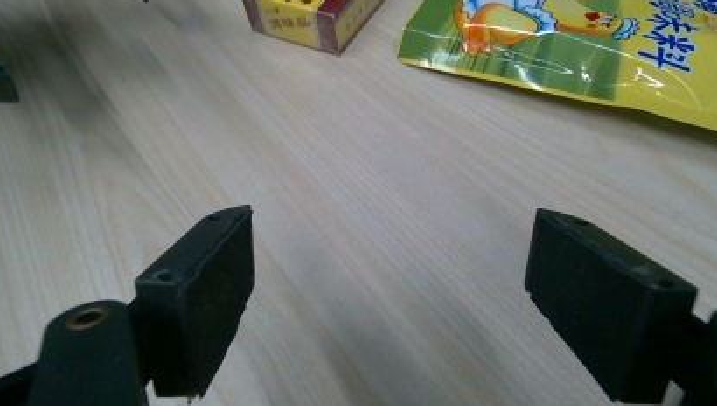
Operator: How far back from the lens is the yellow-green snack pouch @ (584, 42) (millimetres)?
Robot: ~168 millimeters
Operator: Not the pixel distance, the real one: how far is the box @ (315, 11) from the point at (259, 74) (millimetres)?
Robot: ~43 millimeters
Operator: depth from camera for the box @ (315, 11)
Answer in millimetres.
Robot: ~184 millimeters
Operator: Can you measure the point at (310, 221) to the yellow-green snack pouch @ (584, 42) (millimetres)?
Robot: ~144 millimeters
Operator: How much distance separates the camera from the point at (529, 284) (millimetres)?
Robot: ~96 millimeters
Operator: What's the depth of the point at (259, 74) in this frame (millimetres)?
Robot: ~199 millimeters
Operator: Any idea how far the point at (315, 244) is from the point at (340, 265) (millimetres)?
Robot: ~13 millimeters
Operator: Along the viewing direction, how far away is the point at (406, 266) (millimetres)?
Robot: ~138 millimeters
